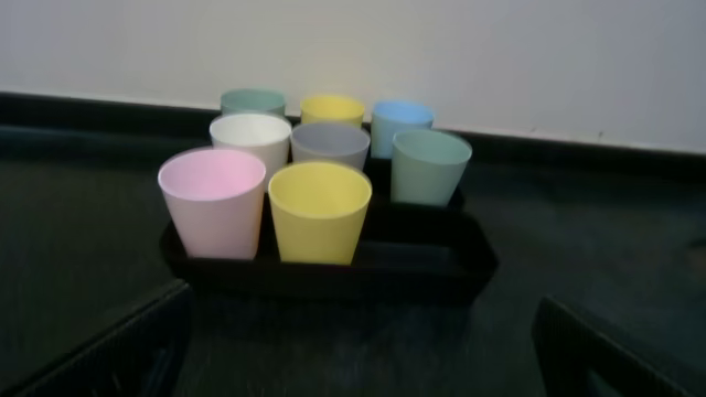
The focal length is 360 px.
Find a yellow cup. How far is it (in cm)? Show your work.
Position in the image: (320, 191)
Edges: (316, 261), (321, 162)
Apparent size = √((321 − 316)² + (261 − 162)²) = 99 px
Physical size ≈ 8.3 cm
Distance from the camera = focal length × physical size ÷ apparent size = 360 × 8.3 ÷ 99 = 30.2 cm
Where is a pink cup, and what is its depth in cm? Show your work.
Position in the image: (210, 178)
Edges: (207, 257), (213, 149)
Apparent size = √((213 − 207)² + (257 − 149)²) = 108 px
Physical size ≈ 8.7 cm
Distance from the camera = focal length × physical size ÷ apparent size = 360 × 8.7 ÷ 108 = 29.0 cm
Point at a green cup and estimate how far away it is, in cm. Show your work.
Position in the image: (435, 180)
Edges: (391, 163), (463, 170)
Apparent size = √((463 − 391)² + (170 − 163)²) = 72 px
Physical size ≈ 7.0 cm
Distance from the camera = focal length × physical size ÷ apparent size = 360 × 7.0 ÷ 72 = 35.0 cm
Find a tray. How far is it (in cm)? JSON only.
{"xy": [413, 240], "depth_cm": 36.3}
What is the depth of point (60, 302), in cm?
26.8
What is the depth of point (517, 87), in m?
0.49
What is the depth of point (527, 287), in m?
0.34
